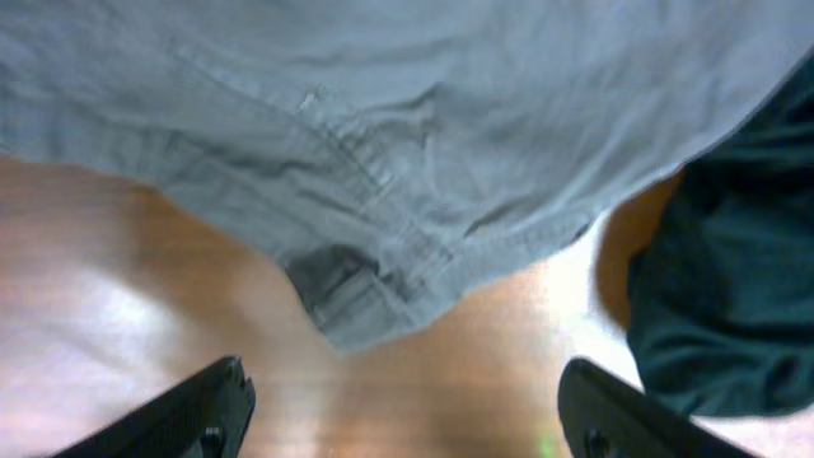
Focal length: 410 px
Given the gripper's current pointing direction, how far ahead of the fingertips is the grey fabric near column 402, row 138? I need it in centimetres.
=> 17.1 cm
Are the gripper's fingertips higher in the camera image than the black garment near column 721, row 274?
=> no
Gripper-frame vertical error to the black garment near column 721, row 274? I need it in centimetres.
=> 4.0 cm down
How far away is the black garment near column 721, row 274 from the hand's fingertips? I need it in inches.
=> 8.1 in
